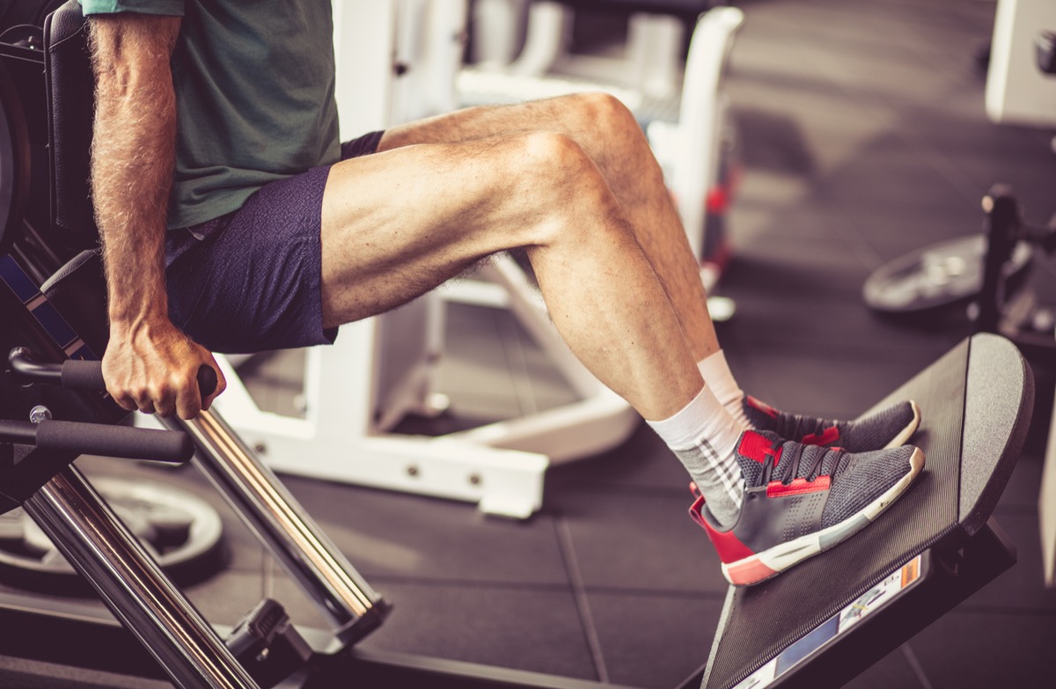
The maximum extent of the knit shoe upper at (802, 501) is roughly 0.27 metres.
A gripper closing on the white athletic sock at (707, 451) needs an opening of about 0.07 metres.
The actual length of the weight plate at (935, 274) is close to 0.42 metres.
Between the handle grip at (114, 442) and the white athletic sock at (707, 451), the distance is 0.68 metres.
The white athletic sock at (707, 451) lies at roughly 2.04 metres from the camera.
